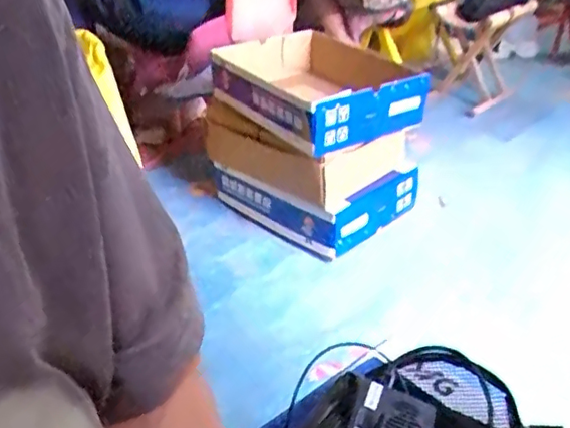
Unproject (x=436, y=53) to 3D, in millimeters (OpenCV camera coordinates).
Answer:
(535, -567, 2074)

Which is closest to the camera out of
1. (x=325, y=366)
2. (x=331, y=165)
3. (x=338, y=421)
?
(x=338, y=421)

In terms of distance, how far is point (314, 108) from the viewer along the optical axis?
1067mm

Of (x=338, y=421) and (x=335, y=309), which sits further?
(x=335, y=309)

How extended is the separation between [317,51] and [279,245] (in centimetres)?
50.8

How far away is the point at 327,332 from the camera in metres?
1.178

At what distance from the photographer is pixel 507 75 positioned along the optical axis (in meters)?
1.739

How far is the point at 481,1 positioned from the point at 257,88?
1252 mm

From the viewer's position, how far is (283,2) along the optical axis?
1444 millimetres

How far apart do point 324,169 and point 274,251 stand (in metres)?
0.291

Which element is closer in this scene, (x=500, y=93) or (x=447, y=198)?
(x=500, y=93)

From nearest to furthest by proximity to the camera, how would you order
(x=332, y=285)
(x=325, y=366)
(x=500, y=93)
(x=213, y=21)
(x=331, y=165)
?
(x=325, y=366)
(x=331, y=165)
(x=332, y=285)
(x=213, y=21)
(x=500, y=93)

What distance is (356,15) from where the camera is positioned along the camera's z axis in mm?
2042

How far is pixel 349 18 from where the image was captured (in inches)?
81.49

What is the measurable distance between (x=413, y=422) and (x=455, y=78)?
65.93 inches

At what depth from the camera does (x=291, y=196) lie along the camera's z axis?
1.237 metres

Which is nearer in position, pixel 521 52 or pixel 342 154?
pixel 342 154

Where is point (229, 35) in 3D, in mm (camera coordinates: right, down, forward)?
(-138, -442, 1452)

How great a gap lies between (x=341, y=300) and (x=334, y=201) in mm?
218

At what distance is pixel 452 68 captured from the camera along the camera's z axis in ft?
6.569

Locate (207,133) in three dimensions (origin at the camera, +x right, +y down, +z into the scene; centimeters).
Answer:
(-18.8, -19.5, 141.5)

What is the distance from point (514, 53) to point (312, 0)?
0.812m

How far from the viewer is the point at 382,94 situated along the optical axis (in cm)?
116.0
